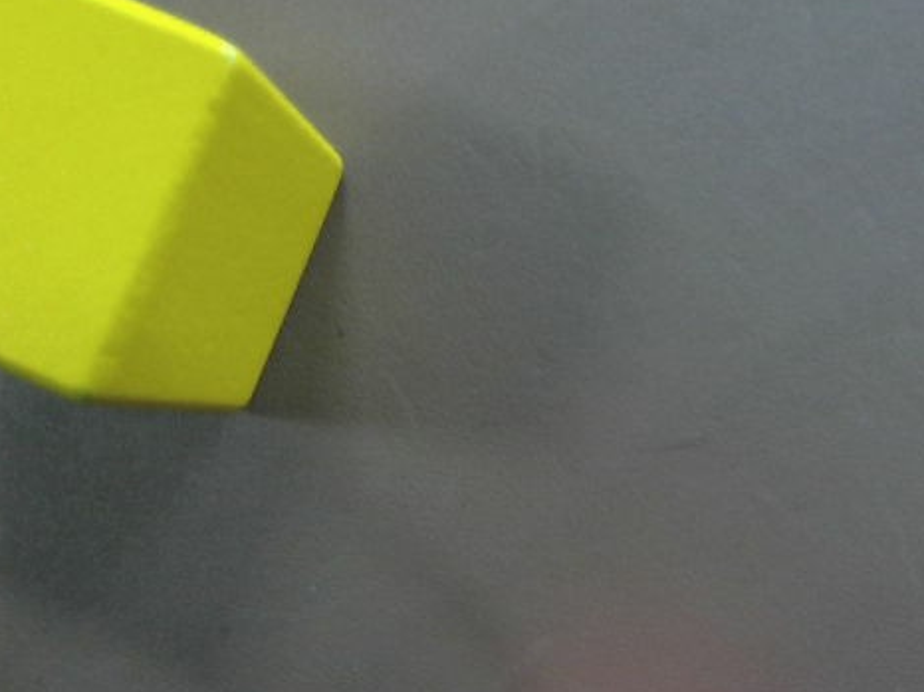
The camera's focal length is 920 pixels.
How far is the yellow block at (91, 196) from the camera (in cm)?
11.6
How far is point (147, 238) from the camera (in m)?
0.115
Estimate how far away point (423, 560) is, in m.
0.166
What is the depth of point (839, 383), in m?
0.165
